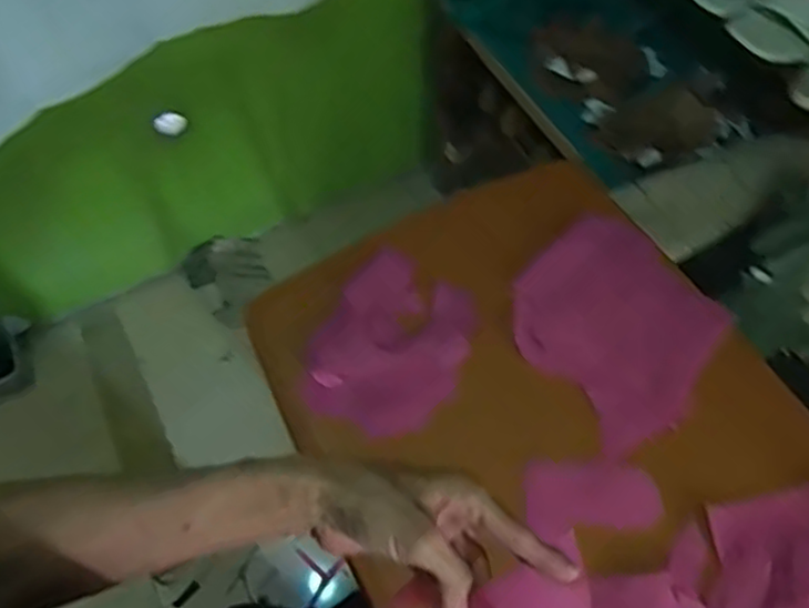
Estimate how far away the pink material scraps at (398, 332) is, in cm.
82.1
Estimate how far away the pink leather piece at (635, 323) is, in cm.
84.0
